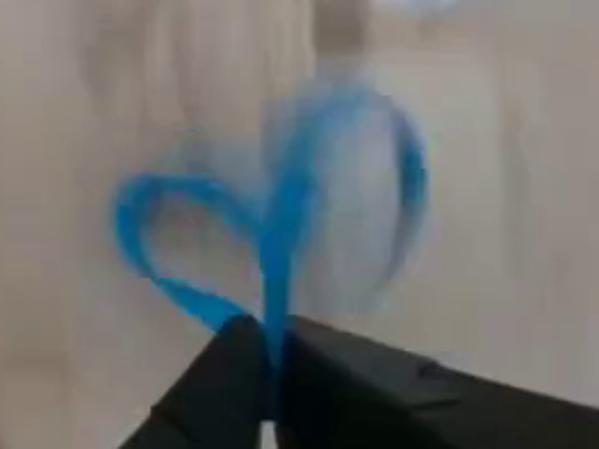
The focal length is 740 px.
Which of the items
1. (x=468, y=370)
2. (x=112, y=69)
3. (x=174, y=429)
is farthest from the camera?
(x=468, y=370)

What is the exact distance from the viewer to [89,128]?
0.11 metres

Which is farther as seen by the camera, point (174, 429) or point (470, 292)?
point (470, 292)

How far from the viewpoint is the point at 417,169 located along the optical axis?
12.8cm

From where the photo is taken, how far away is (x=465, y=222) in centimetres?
13.1

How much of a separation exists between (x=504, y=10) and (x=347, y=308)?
0.185ft

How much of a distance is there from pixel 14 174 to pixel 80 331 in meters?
0.03

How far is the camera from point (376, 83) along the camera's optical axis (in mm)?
124

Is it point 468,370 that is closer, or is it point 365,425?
point 365,425

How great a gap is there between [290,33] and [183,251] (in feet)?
0.13

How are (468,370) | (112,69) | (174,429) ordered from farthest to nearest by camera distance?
(468,370), (112,69), (174,429)

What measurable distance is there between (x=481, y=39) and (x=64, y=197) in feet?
0.24

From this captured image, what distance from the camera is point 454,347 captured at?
0.436 feet

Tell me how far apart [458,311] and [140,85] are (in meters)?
0.07

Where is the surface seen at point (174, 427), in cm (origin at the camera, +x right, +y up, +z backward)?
(-1.2, -1.9, -7.0)

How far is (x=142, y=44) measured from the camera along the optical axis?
0.375ft

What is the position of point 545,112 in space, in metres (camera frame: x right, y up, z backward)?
(0.041, 0.019, -0.132)

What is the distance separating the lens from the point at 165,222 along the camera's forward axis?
0.388 ft

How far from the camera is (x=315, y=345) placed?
92 mm

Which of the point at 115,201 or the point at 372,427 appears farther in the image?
the point at 115,201

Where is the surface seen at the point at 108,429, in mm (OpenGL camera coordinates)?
(-32, -34, -120)

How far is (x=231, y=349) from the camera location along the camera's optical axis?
3.57 inches
